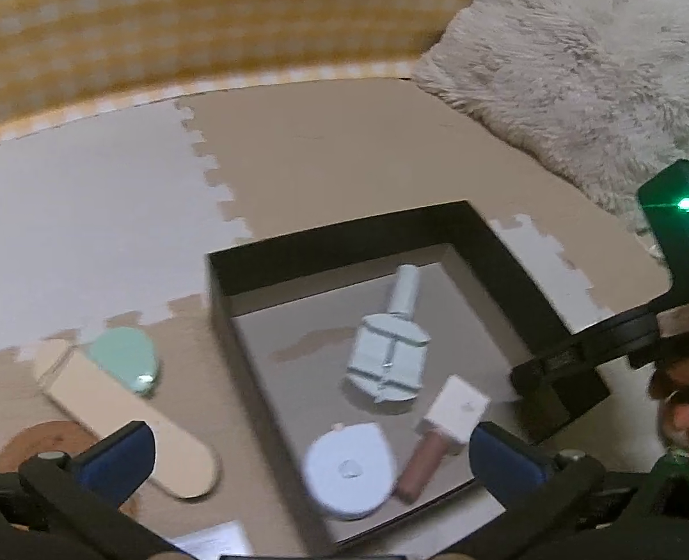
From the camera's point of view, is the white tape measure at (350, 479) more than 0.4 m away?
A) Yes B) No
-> B
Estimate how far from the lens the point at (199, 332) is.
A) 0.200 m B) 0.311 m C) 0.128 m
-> B
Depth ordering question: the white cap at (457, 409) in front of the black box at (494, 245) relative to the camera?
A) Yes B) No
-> A
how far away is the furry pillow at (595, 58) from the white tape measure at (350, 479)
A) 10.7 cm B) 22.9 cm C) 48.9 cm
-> C
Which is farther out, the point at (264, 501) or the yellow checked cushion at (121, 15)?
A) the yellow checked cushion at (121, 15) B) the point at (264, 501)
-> A
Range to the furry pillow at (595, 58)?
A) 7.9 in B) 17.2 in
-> B
